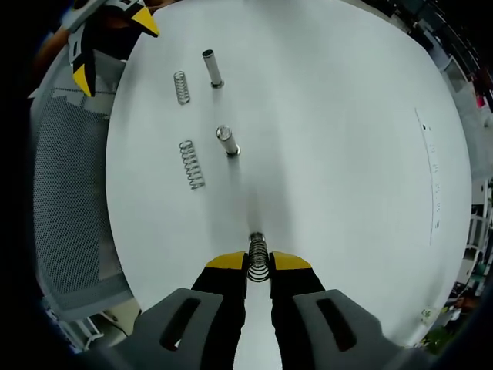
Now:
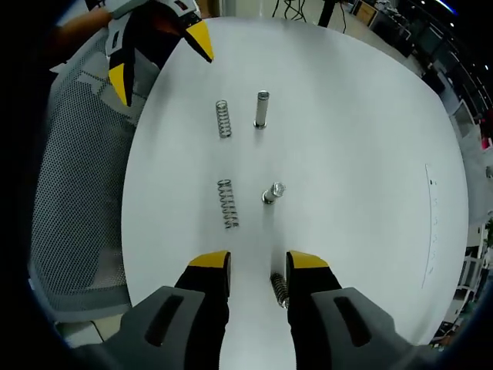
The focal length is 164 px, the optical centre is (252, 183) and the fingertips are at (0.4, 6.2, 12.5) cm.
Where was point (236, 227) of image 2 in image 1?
[202, 187]
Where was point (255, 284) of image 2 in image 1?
[232, 244]
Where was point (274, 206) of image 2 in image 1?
[239, 158]
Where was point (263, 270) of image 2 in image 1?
[239, 228]
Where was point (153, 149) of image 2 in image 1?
[125, 133]
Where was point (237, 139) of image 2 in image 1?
[196, 102]
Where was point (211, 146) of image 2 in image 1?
[172, 114]
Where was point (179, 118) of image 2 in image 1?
[145, 98]
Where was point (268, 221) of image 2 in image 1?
[235, 175]
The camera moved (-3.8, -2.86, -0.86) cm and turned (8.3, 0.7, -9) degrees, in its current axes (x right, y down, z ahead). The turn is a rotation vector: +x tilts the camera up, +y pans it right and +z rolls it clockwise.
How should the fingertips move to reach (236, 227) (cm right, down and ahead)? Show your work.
In image 1: (202, 187)
Lens distortion: small
Without the rotation = (202, 187) rotated by (-8.3, -0.7, 9) degrees = (197, 203)
Disparity in x = 197 - 236 = -39 px
Pixels from centre = 197 - 252 = -55 px
Depth = (focal length × move right - pixels from centre × move ahead) / disparity = (164 × (-3.8) - (-55) × (-0.86)) / (-39) = (-623.2 - 47.3) / (-39) = -670.5 / (-39) = 17.2 cm
Right of the camera = (x - centre x) × depth / focal length = (236 - 252) × 17.2 / 164 = -1.7 cm
Down from the camera = (y - centre y) × depth / focal length = (227 - 183) × 17.2 / 164 = 4.6 cm
Offset = (right, down, depth) - fingertips = (-1.7, 4.6, 17.2) - (0.4, 6.2, 12.5) = (-2.1, -1.6, 4.7) cm
Would the fingertips close on that exact spot? no
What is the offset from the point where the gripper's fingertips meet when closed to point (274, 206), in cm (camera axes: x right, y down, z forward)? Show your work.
In image 1: (239, 158)
Lens distortion: small
Without the rotation = (239, 158) rotated by (-8.3, -0.7, 9) degrees = (239, 180)
Disparity in x = 239 - 274 = -35 px
Pixels from centre = 239 - 252 = -13 px
Depth = (focal length × move right - pixels from centre × move ahead) / disparity = (164 × (-3.8) - (-13) × (-0.86)) / (-35) = (-623.2 - 11.18) / (-35) = -634.38 / (-35) = 18.1 cm
Right of the camera = (x - centre x) × depth / focal length = (274 - 252) × 18.1 / 164 = 2.4 cm
Down from the camera = (y - centre y) × depth / focal length = (206 - 183) × 18.1 / 164 = 2.5 cm
Offset = (right, down, depth) - fingertips = (2.4, 2.5, 18.1) - (0.4, 6.2, 12.5) = (2.0, -3.7, 5.6) cm
Would the fingertips close on that exact spot? no
